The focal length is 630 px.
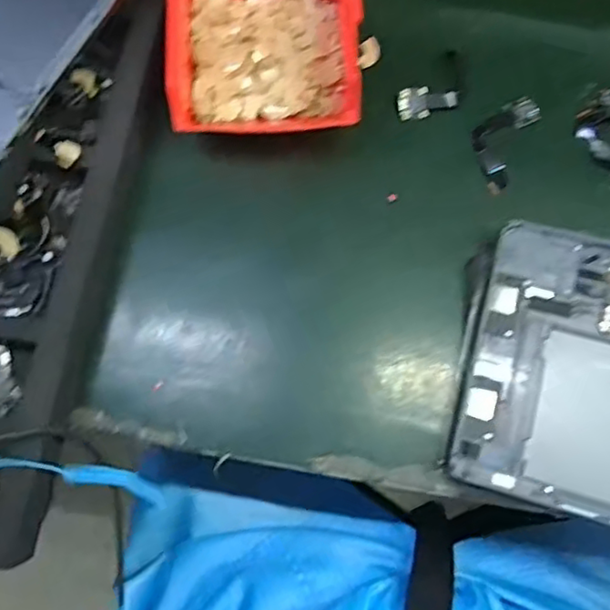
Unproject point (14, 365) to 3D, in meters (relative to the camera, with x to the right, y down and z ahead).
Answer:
(-0.178, 0.036, 0.389)

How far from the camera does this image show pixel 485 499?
0.376m

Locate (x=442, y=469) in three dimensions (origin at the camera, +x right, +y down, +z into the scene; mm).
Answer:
(83, 97, 381)

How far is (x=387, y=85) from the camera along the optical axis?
453 mm

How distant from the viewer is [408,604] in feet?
1.464

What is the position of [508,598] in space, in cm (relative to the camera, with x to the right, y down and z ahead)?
(14.9, 21.3, 47.3)

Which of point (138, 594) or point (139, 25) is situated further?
point (138, 594)

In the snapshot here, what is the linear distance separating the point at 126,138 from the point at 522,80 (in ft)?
0.928

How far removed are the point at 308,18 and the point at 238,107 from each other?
3.55 inches

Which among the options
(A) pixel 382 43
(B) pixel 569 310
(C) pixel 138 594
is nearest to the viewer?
(B) pixel 569 310

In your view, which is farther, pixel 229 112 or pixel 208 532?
pixel 208 532

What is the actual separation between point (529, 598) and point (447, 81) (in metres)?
0.387

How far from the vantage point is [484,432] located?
14.91 inches

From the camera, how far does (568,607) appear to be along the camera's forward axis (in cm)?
48.8

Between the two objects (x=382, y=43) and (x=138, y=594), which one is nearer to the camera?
(x=382, y=43)

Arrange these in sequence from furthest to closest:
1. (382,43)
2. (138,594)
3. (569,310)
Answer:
(138,594), (382,43), (569,310)

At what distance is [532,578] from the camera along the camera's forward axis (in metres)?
0.495

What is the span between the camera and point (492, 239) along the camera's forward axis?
1.355 ft

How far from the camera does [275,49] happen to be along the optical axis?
0.437 metres

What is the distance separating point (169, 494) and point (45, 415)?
0.712ft

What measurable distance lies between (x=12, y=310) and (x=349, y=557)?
0.312 m

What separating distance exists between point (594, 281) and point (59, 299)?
1.086 ft

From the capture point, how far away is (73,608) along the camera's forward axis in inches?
39.68
